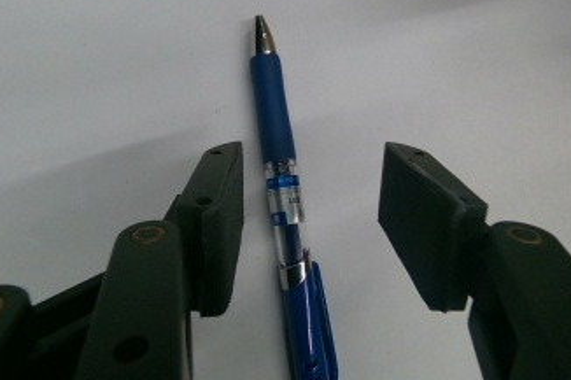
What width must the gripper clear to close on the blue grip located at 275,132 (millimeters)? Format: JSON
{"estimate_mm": 11}
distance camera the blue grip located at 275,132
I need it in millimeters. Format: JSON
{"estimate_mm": 133}
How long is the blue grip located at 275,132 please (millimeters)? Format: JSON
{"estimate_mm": 37}
